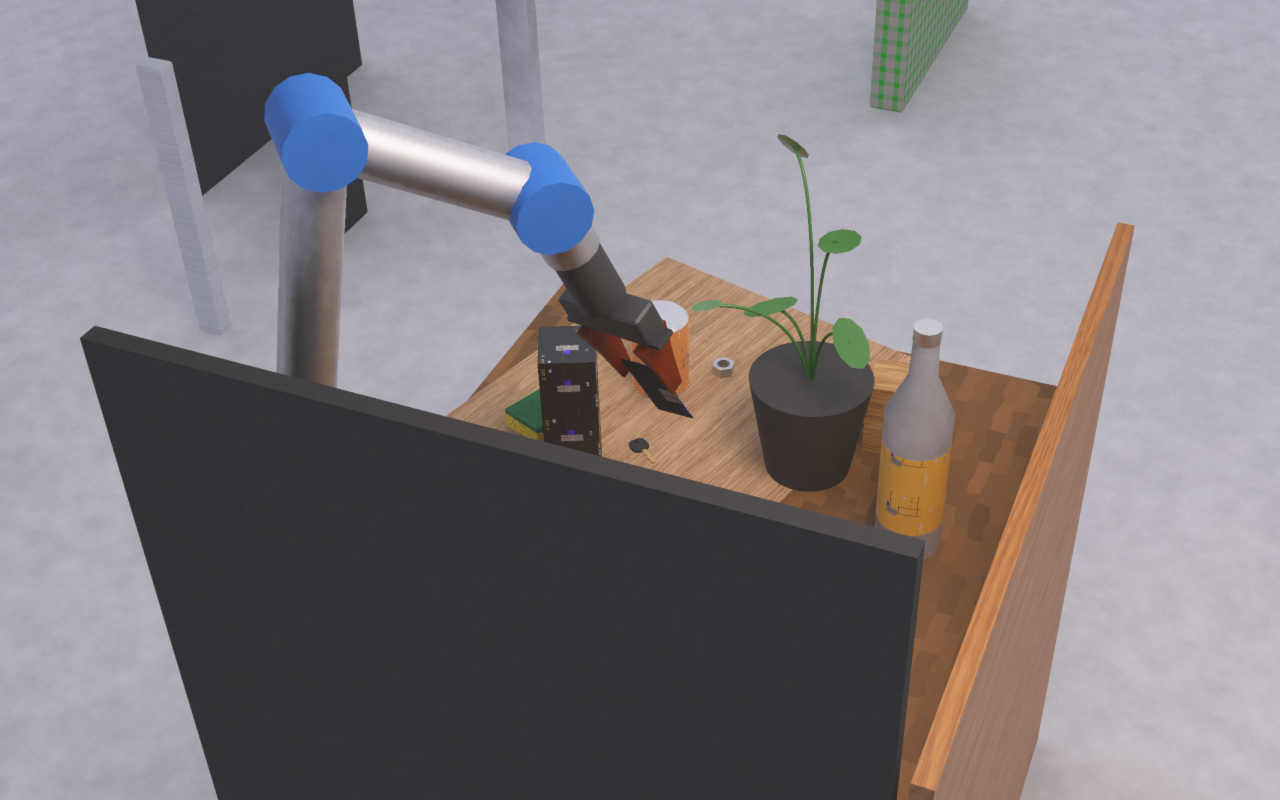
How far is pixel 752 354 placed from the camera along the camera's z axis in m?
2.149

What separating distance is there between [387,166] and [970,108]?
2.970 meters

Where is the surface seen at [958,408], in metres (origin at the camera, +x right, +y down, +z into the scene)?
(0.406, 0.011, 2.050)

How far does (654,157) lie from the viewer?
12.958 feet

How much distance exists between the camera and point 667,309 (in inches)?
80.52

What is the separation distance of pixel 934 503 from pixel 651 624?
1.934 feet

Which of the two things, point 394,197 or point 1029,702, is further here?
point 394,197

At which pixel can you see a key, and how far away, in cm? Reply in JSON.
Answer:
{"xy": [641, 447], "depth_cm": 199.8}

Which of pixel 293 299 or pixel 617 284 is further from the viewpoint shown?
pixel 617 284

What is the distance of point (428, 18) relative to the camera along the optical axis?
4.615m

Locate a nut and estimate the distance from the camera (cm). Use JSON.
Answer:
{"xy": [723, 367], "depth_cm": 212.6}

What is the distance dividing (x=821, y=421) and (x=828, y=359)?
0.108 meters

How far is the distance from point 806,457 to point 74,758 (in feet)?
4.413

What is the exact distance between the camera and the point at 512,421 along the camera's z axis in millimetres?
2027

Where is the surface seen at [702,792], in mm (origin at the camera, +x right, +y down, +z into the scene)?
(54, 341, 1398)

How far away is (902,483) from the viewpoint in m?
1.766

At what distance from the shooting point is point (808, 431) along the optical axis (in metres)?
1.849

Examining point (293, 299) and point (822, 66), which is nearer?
point (293, 299)

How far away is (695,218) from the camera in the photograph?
3.722 m
